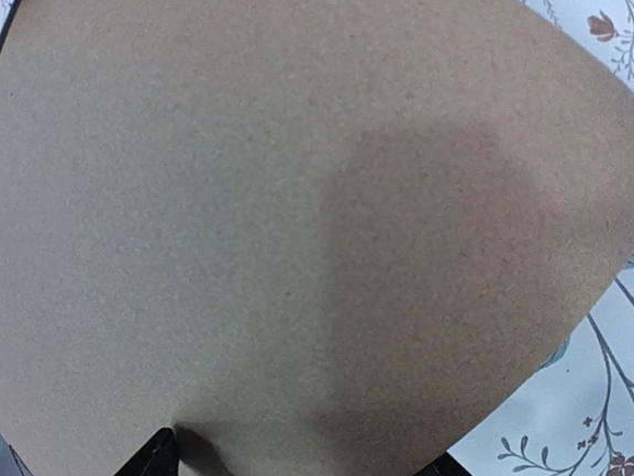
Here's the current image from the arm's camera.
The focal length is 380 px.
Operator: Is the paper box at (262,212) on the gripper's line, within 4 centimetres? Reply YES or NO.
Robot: NO
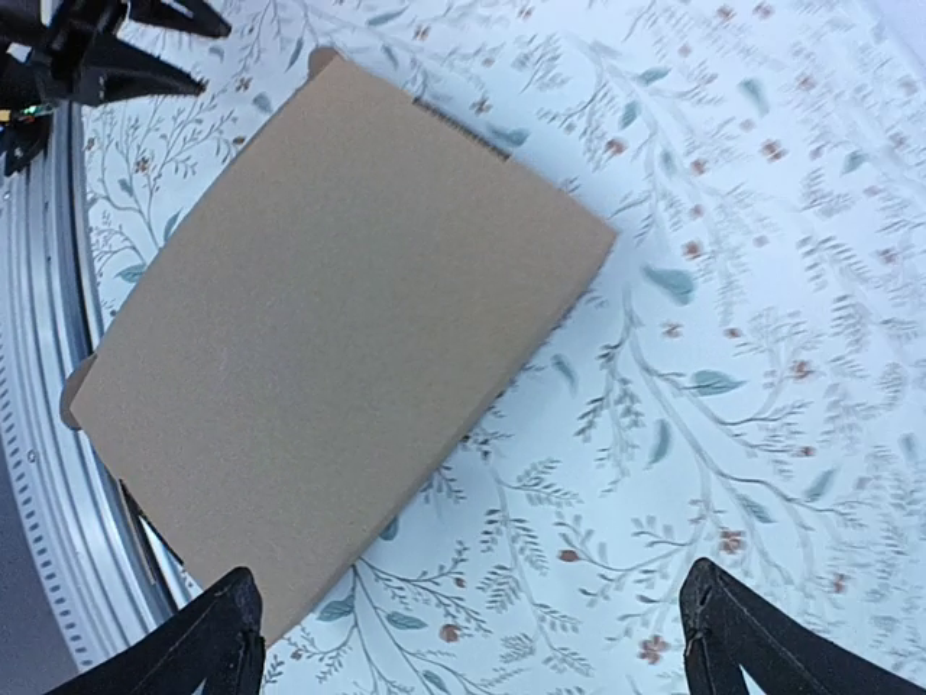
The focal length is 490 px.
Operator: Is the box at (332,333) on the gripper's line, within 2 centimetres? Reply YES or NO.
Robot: NO
